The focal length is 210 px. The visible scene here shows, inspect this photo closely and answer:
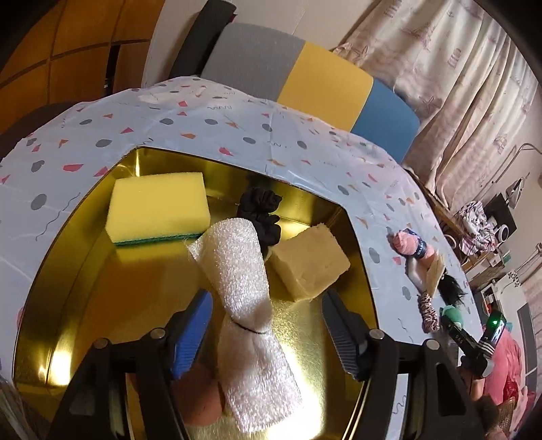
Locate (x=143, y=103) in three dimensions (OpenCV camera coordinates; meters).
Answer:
(-0.316, -0.342, 0.383)

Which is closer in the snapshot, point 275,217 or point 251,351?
point 251,351

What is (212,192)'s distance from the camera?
0.826ft

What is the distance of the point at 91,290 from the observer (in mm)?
131

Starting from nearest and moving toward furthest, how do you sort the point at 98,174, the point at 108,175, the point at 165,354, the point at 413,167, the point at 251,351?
the point at 165,354, the point at 251,351, the point at 108,175, the point at 98,174, the point at 413,167

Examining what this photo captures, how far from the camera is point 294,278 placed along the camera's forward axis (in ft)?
0.58

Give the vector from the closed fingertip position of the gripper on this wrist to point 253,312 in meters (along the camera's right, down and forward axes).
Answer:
(-0.009, 0.019, 0.009)

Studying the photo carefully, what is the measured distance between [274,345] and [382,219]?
417mm

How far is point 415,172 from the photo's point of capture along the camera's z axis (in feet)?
3.50

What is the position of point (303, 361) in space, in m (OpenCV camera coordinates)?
(0.034, 0.118, 0.168)

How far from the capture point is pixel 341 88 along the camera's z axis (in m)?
0.74

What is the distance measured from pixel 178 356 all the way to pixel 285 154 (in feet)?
1.38

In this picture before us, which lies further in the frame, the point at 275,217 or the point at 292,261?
the point at 275,217

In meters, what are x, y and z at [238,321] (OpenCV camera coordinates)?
(-0.019, 0.059, 0.135)

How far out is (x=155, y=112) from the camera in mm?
357

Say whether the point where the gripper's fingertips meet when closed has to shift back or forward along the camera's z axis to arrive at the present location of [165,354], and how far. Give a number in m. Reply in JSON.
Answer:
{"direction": "back", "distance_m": 0.067}

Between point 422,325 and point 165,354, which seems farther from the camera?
point 422,325

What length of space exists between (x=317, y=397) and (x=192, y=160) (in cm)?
28.3

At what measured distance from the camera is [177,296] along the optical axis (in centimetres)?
16.6

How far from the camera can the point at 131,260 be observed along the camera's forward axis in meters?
0.17

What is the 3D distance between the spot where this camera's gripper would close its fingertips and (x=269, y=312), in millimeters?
28

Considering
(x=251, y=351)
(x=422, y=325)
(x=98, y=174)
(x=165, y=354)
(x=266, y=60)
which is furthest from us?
(x=266, y=60)

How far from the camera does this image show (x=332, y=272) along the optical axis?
0.20 meters

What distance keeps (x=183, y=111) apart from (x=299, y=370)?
517 mm

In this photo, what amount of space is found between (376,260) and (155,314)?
0.33 meters

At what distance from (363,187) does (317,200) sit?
1.067 ft

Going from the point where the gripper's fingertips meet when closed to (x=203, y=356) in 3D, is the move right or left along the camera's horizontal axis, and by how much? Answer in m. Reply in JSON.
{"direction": "left", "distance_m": 0.050}
